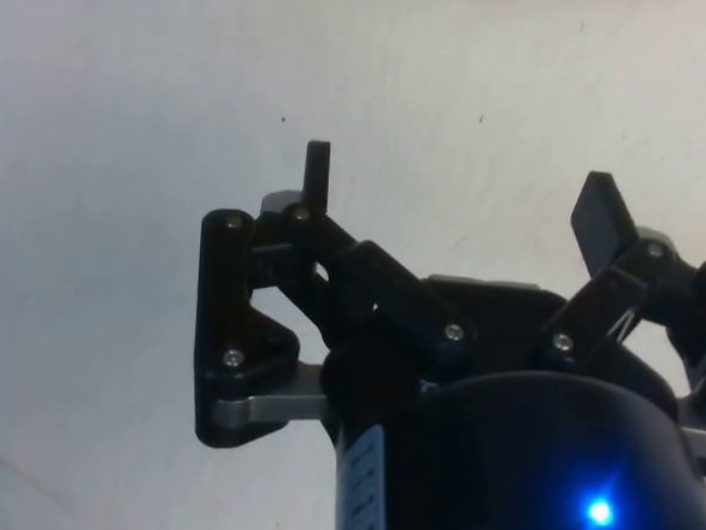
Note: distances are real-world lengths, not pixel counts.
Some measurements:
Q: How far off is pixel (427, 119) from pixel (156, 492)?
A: 367 mm
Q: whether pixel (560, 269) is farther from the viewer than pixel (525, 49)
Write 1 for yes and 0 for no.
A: 1
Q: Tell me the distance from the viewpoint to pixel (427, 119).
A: 433 mm
